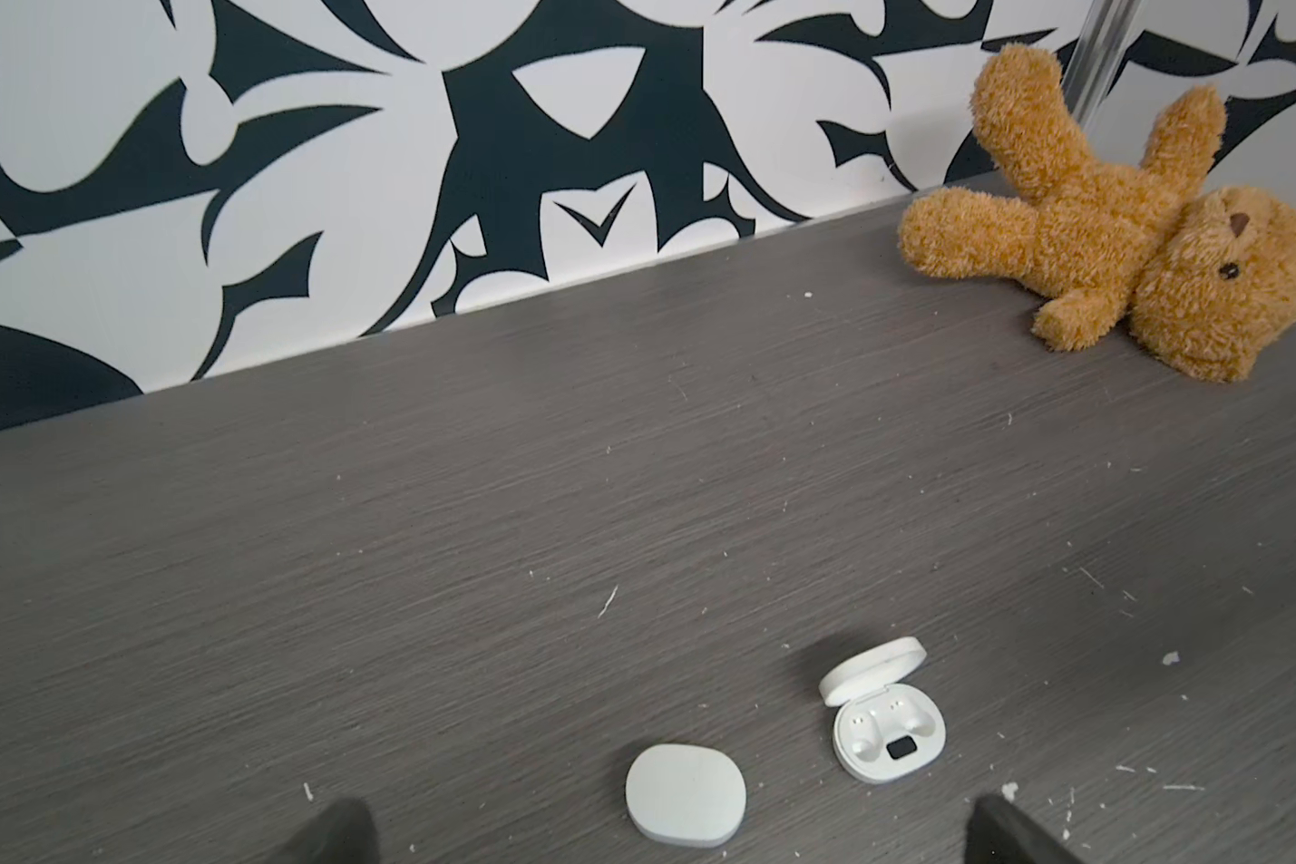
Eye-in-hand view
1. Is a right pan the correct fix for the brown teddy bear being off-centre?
Yes
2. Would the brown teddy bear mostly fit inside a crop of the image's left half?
No
